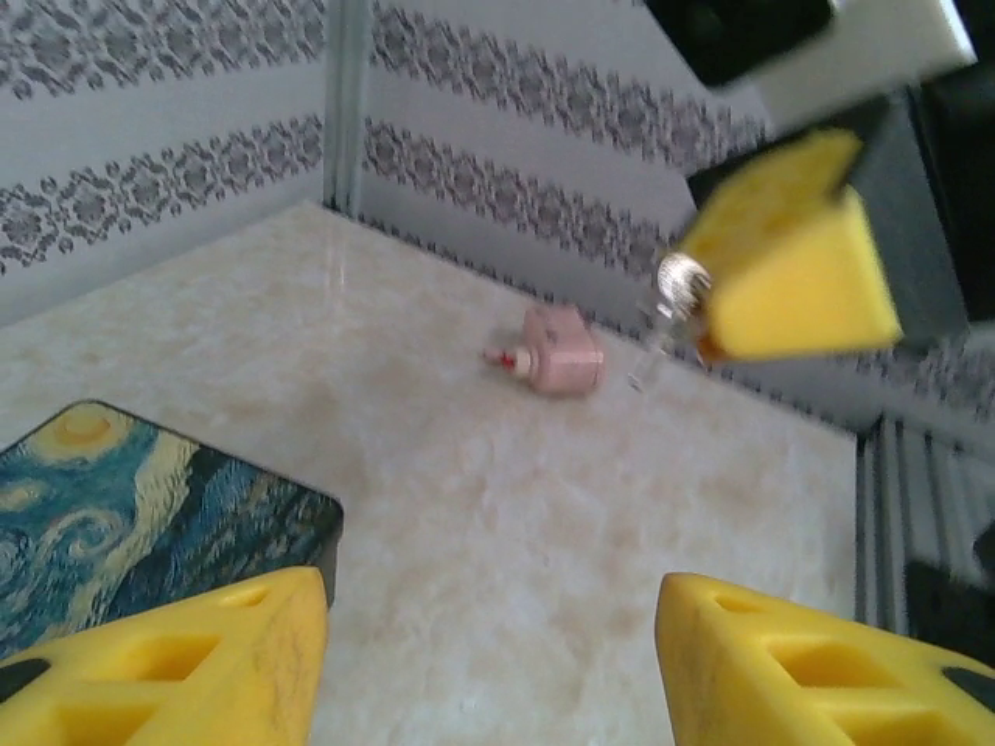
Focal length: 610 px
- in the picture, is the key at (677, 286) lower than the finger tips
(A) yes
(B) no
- (B)
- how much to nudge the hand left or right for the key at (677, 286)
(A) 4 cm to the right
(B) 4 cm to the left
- (A)
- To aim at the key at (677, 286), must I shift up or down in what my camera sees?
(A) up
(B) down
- (A)
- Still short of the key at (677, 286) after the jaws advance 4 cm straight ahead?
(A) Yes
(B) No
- (A)
